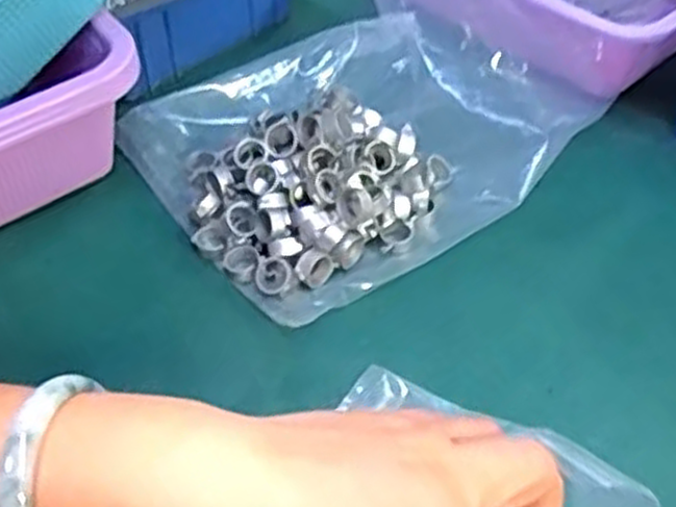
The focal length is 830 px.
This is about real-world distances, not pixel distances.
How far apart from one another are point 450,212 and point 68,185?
9.19 inches

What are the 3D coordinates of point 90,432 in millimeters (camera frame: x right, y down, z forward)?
(-75, 54, 249)

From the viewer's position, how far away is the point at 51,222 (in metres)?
0.51

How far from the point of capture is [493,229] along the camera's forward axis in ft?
1.63

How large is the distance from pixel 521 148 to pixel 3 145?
0.987ft

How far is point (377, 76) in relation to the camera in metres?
0.57

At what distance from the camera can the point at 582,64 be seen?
56.1 centimetres

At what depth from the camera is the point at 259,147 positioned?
1.682 feet

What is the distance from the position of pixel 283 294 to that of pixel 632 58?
286mm

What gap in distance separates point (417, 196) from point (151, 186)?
0.17 m

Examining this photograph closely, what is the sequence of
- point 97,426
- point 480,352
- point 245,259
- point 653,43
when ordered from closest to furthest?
point 97,426
point 480,352
point 245,259
point 653,43

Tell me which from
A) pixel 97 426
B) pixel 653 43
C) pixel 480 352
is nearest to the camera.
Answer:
pixel 97 426

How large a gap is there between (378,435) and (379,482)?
0.02m

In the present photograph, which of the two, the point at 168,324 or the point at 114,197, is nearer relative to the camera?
the point at 168,324

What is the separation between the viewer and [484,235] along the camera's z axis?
494 mm

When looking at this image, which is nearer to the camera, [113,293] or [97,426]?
[97,426]

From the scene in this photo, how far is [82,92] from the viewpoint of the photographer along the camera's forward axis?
454 mm

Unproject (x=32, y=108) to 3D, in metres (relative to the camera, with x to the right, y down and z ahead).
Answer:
(-0.157, -0.074, 0.438)

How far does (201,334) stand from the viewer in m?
0.46

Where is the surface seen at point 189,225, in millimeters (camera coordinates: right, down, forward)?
(-90, -17, 505)

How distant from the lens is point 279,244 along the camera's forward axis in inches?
18.60

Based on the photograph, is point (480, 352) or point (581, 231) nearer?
point (480, 352)

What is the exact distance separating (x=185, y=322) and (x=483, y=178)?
0.20 metres
